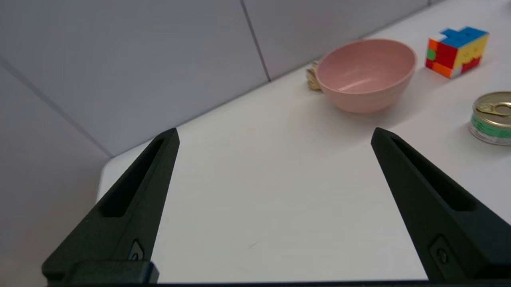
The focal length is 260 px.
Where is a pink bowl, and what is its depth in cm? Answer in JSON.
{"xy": [366, 71], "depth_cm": 46.5}
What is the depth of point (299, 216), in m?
0.350
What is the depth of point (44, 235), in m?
0.655
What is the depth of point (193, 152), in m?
0.509
